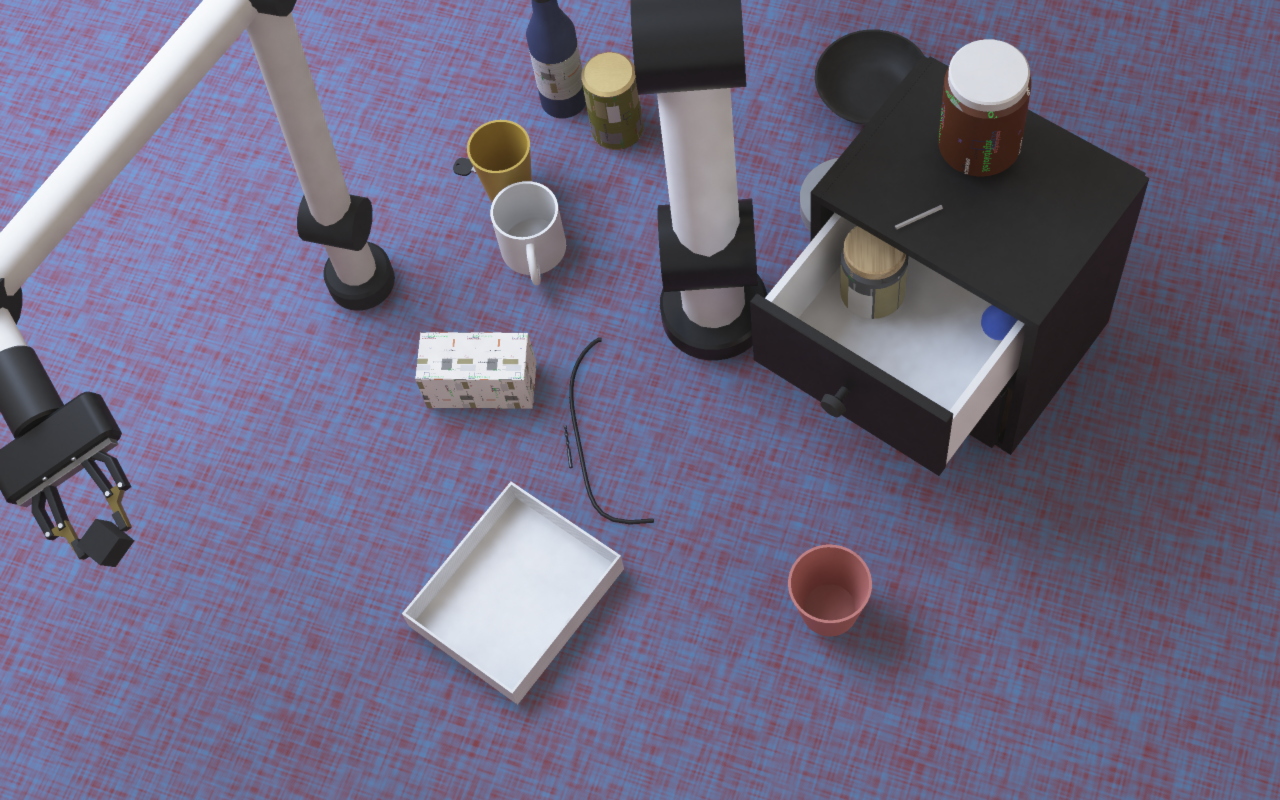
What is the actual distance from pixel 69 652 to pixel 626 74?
93.3 centimetres

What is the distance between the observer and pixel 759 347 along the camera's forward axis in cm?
202.7

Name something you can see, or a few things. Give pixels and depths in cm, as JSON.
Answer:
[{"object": "tray", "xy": [514, 592], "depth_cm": 214.0}]

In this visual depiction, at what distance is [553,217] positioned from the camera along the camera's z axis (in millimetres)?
2330

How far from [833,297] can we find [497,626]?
52.0 cm

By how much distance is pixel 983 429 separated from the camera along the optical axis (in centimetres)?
213.2

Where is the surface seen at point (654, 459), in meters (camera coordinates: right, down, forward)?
(0.017, 0.069, 2.201)

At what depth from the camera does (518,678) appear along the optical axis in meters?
2.095

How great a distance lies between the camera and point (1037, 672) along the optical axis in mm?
2052

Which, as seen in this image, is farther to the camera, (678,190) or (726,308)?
(726,308)

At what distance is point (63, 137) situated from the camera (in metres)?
2.474

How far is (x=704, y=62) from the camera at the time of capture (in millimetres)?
1812

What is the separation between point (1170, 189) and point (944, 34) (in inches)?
13.90

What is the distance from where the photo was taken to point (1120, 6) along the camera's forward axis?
2428mm

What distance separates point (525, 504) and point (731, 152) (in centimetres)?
48.6

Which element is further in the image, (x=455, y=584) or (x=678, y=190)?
(x=455, y=584)

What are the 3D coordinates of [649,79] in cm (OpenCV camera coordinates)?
(0.9, -30.7, 182.7)

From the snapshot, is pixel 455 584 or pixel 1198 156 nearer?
pixel 455 584
